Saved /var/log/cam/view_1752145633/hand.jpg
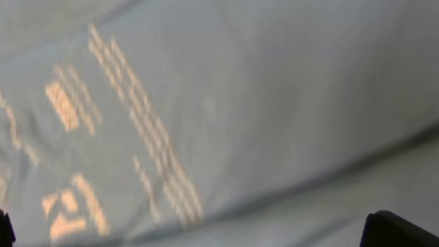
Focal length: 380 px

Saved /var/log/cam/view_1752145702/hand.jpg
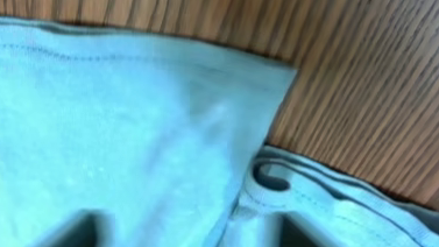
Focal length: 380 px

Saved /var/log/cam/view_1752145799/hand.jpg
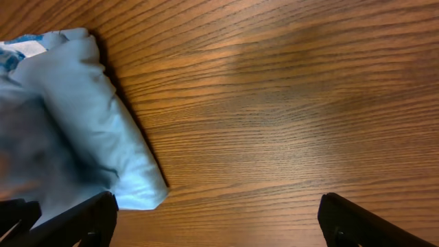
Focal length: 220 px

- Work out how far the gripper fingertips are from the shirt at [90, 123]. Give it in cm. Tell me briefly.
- approx 20.7cm
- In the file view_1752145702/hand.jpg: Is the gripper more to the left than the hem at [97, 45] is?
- No
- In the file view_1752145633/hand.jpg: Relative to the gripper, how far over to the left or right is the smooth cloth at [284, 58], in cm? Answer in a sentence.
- My estimate is 6.2cm right.
